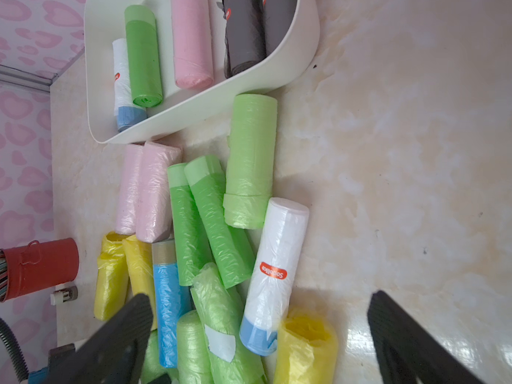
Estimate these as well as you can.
Query: Along the hand's own axes, what displacement gets it to the yellow roll near column 306, row 357? (Unit: mm) A rough figure will do.
Result: Measured from the fingertips in the gripper frame, the yellow roll near column 306, row 357 lies 45mm to the right, 153mm down and 64mm forward.
Query: Sideways adjustment for the pink roll near column 193, row 60? (Unit: mm) A rough figure will do.
Result: The horizontal offset in the image from the tool tip to the pink roll near column 193, row 60 is 81mm to the left.
Query: Would the pink roll near column 193, row 60 remain out ahead of the end effector after it moves 400mm forward? Write 1 for yes and 0 for no.
Result: 0
Query: up or down in the cam view to aim at the pink roll near column 193, row 60
Result: To point right at the pink roll near column 193, row 60, the image-frame shift for the gripper is up.
